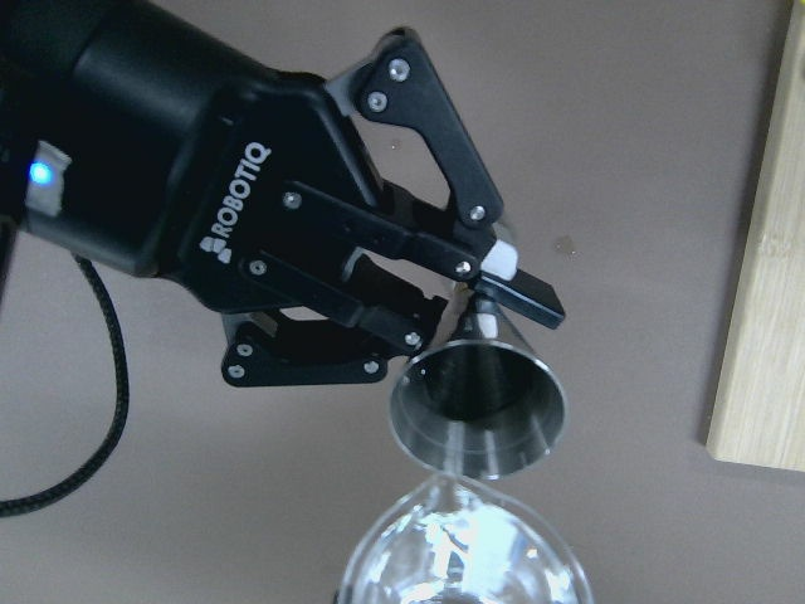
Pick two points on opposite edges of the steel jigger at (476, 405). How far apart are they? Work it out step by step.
Physical size ≈ 4.3 cm
Endpoints: (427, 352), (531, 463)
Size in pixels = √((531 − 427)² + (463 − 352)²) = 152 px
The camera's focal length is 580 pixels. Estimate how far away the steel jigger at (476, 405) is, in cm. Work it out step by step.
Distance from the camera = focal length × physical size ÷ size in pixels = 580 × 4.3 ÷ 152 = 16.4 cm
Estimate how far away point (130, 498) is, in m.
0.489
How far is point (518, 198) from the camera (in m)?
0.376
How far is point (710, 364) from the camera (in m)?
0.379
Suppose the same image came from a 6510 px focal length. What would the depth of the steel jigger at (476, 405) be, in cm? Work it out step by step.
Distance from the camera = focal length × physical size ÷ size in pixels = 6510 × 4.3 ÷ 152 = 184.2 cm
